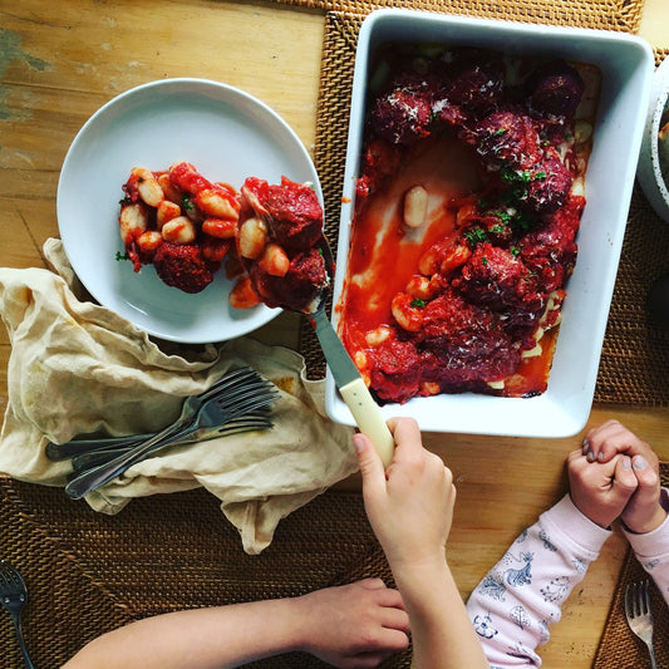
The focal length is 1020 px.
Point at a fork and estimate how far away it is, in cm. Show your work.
Pixel: (185, 417)
Edge pixels: (52, 460), (260, 377)
Apparent size = sqrt((260 - 52)^2 + (460 - 377)^2) = 224 px
Real size ≈ 19.5 cm
Depth = focal length * real size / apparent size = 1020 * 19.5 / 224 = 88.8 cm
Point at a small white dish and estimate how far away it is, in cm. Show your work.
Pixel: (593, 231)
Edge pixels: (525, 434), (529, 24)
Apparent size = sqrt((529 - 525)^2 + (434 - 24)^2) = 410 px
Real size ≈ 33.2 cm
Depth = focal length * real size / apparent size = 1020 * 33.2 / 410 = 82.6 cm
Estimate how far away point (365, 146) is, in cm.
83.0
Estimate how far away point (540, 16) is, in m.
0.872
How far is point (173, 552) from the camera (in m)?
0.941
